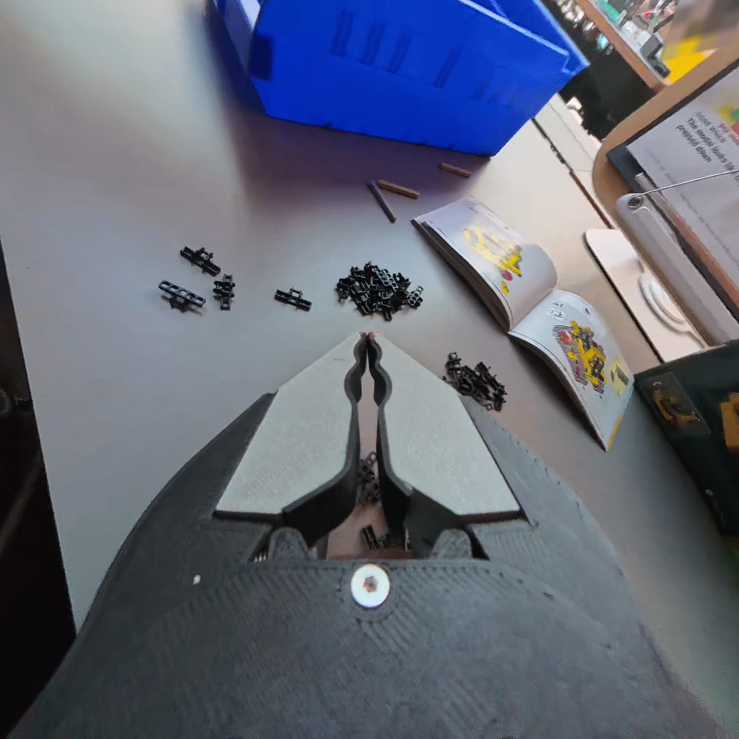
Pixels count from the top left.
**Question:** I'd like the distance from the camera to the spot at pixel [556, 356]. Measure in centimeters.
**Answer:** 24.4cm.

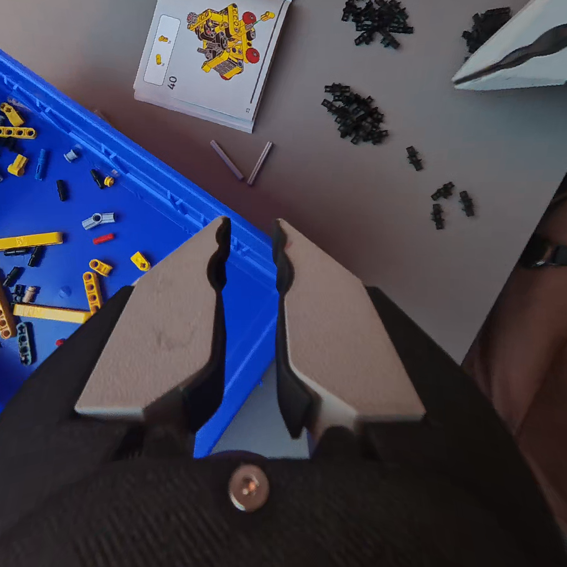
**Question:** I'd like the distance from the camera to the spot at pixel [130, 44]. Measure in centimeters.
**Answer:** 25.1cm.

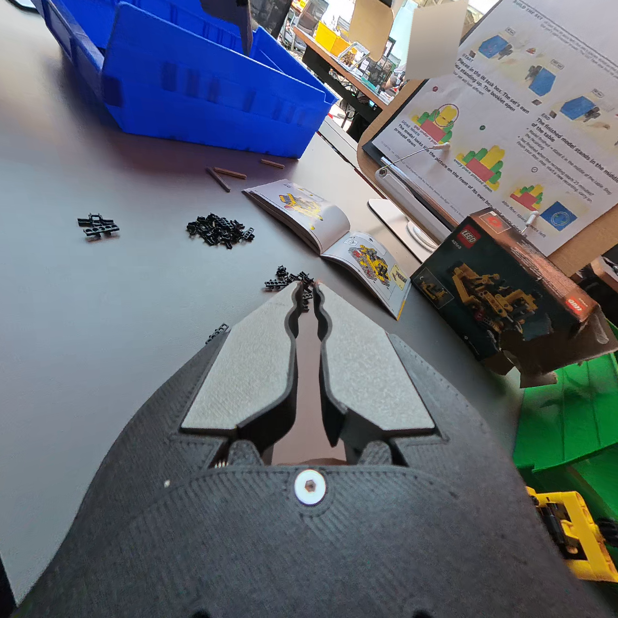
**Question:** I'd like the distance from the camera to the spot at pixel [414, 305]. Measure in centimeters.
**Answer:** 34.2cm.

